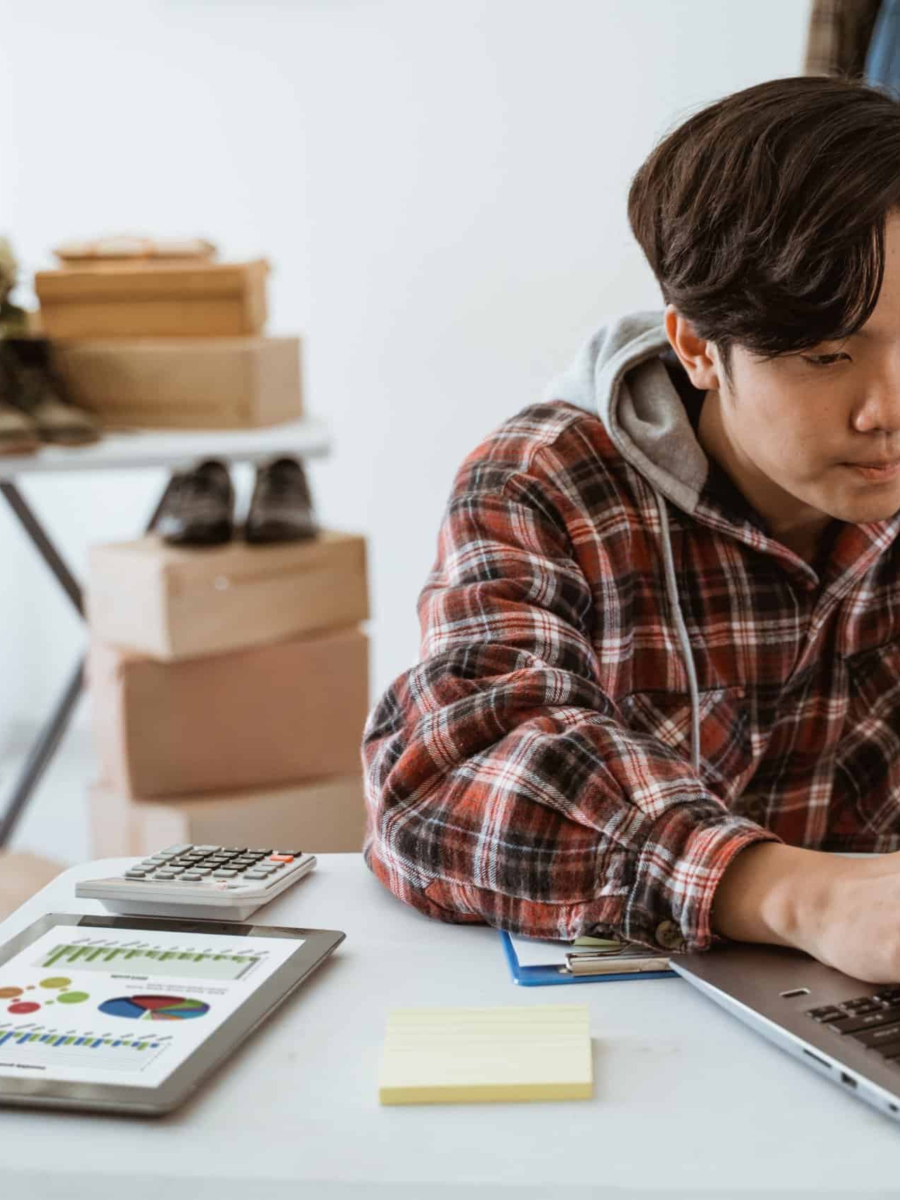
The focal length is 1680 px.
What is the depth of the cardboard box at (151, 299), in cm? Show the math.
Opposite edges: (38, 302), (266, 297)
Real size across the view ≈ 36.7 cm
Apparent size = √((266 - 38)² + (302 - 297)²) = 228 px
Distance = focal length × real size / apparent size = 1680 × 36.7 / 228 = 270.4 cm
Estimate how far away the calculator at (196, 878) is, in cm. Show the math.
Opposite edges: (76, 893), (316, 860)
Real size across the view ≈ 14.1 cm
Apparent size = √((316 - 76)² + (893 - 860)²) = 242 px
Distance = focal length × real size / apparent size = 1680 × 14.1 / 242 = 97.9 cm
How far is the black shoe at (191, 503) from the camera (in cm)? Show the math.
Opposite edges: (199, 462), (198, 547)
Real size across the view ≈ 12.6 cm
Apparent size = √((199 - 198)² + (547 - 462)²) = 85 px
Distance = focal length × real size / apparent size = 1680 × 12.6 / 85 = 249.0 cm
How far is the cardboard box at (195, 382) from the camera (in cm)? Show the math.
Opposite edges: (68, 388), (302, 382)
Real size across the view ≈ 37.1 cm
Apparent size = √((302 - 68)² + (388 - 382)²) = 234 px
Distance = focal length × real size / apparent size = 1680 × 37.1 / 234 = 266.4 cm
